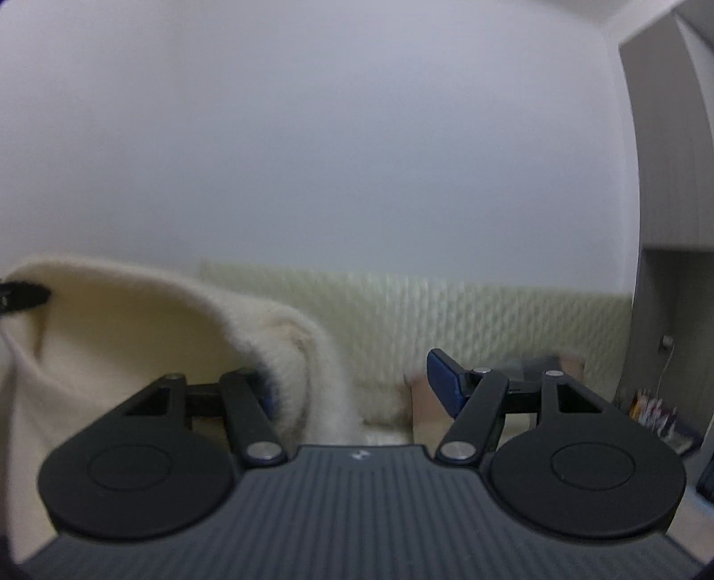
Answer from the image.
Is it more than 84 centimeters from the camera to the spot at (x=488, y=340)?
yes
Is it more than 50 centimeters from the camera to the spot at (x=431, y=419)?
yes
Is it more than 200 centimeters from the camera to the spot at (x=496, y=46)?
no
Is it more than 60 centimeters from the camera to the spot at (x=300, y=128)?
yes
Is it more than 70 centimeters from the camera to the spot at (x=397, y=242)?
yes
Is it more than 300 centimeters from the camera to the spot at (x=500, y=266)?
no
